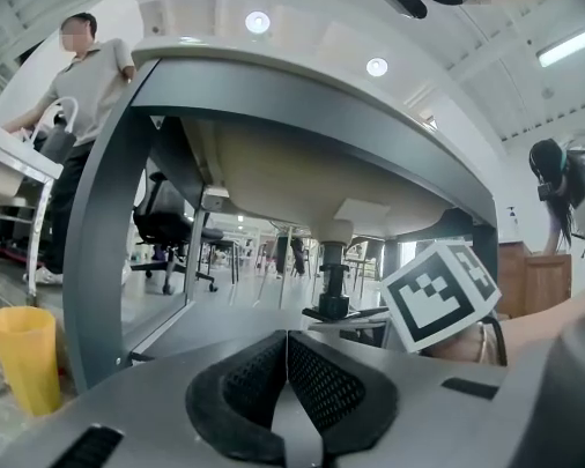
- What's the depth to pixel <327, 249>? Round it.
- Around 34 centimeters.
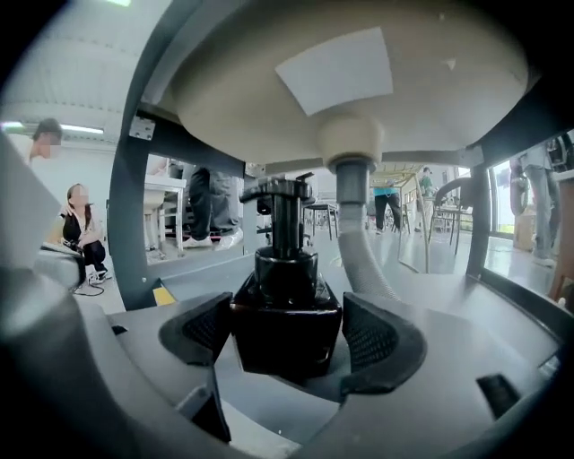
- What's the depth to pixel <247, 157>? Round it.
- Around 24 centimeters.
